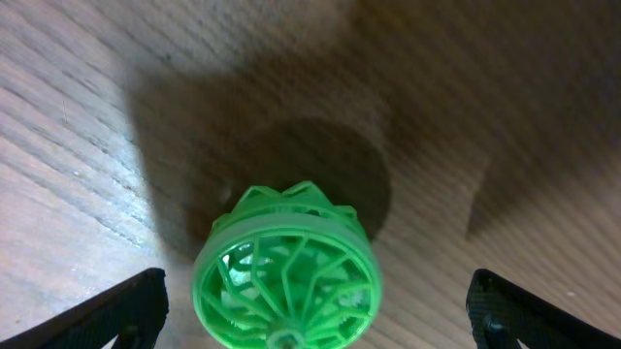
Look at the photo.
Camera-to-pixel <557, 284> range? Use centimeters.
12.4
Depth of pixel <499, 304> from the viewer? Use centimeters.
8.2
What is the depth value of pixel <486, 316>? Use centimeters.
8.8
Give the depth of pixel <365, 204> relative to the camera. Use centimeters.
10.1
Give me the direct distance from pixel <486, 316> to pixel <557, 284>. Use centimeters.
6.0
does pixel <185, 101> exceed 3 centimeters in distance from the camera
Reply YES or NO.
YES
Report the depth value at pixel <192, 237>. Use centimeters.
10.3
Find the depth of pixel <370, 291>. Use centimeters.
8.4
